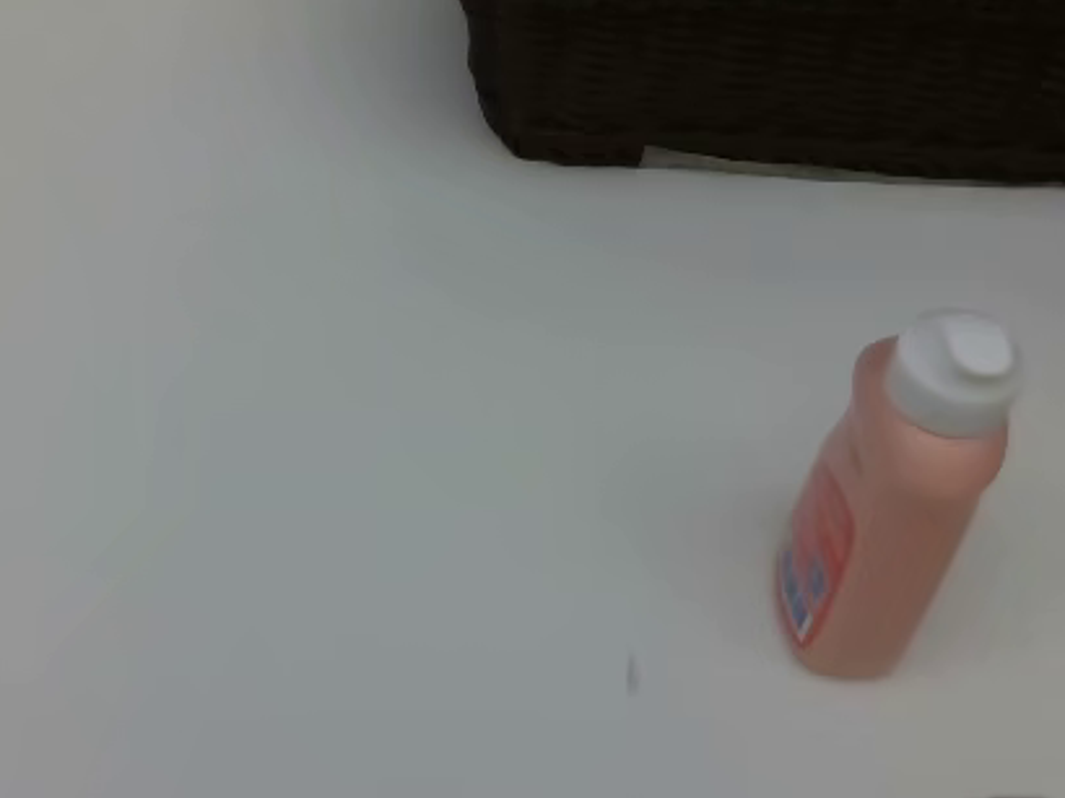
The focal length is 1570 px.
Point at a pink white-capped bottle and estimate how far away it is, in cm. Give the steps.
Location: (889, 500)
Edges: (817, 459), (967, 523)
Size in pixels = √((967 − 817)² + (523 − 459)²) = 163 px
Physical size ≈ 3.9 cm
Distance = focal length × physical size ÷ size in pixels = 1570 × 3.9 ÷ 163 = 37.6 cm
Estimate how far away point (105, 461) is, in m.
0.454
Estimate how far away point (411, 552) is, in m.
0.436
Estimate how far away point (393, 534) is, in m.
0.440
